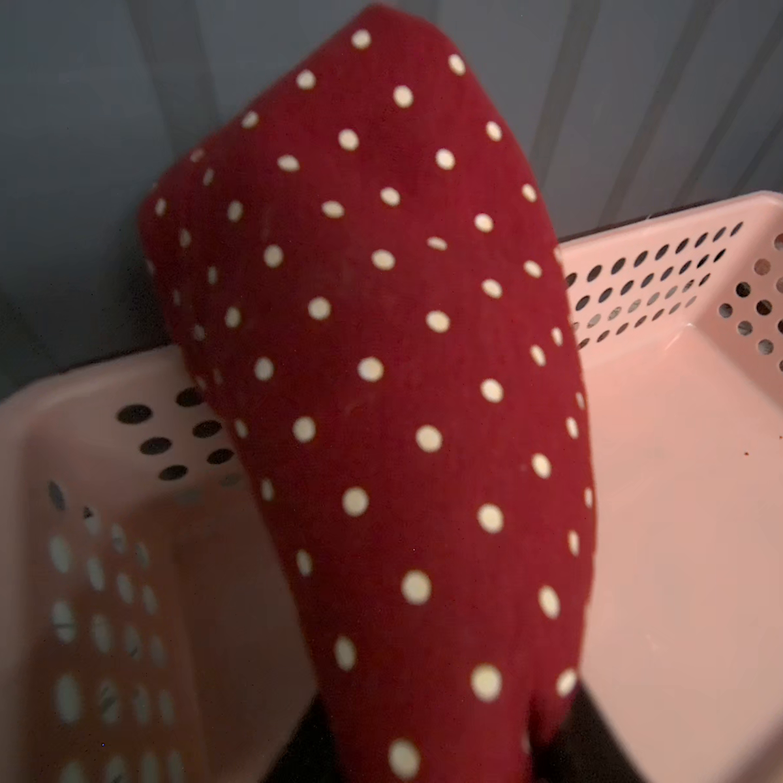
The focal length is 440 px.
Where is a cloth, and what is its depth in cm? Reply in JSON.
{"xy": [347, 235], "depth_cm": 8.0}
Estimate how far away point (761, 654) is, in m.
0.174
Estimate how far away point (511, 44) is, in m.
0.129
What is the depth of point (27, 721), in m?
0.078
